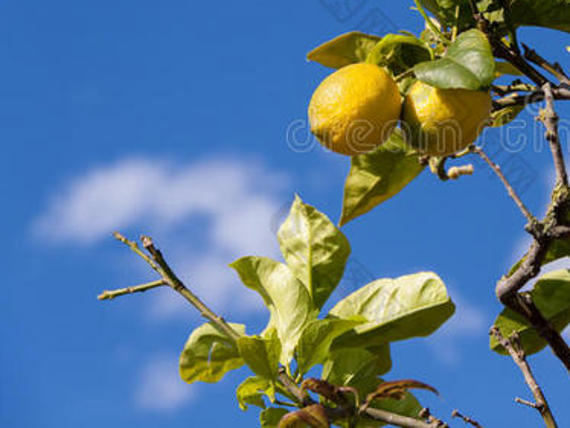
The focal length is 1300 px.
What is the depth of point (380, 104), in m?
0.856
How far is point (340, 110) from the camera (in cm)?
84.4
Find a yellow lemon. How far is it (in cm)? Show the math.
Pixel: (354, 108)
Endpoints: (319, 139), (390, 76)
Size in the image = √((390 - 319)² + (139 - 76)²) = 95 px
True size ≈ 6.3 cm
Depth = focal length × true size / size in the image = 1300 × 6.3 / 95 = 86.2 cm
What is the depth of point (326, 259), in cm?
91.8
